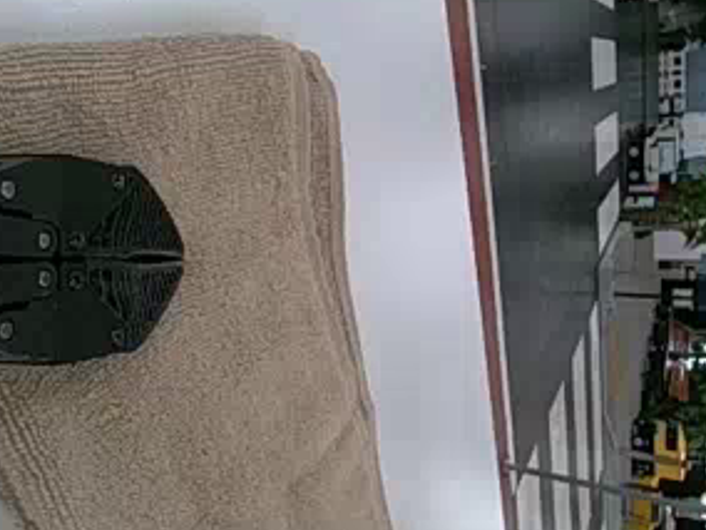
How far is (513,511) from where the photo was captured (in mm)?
3138

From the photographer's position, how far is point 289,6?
0.247 m

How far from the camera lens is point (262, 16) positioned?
0.765ft

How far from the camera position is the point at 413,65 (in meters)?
0.345

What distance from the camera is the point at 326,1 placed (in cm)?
27.0

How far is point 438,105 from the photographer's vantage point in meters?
0.376

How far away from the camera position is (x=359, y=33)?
0.963 ft
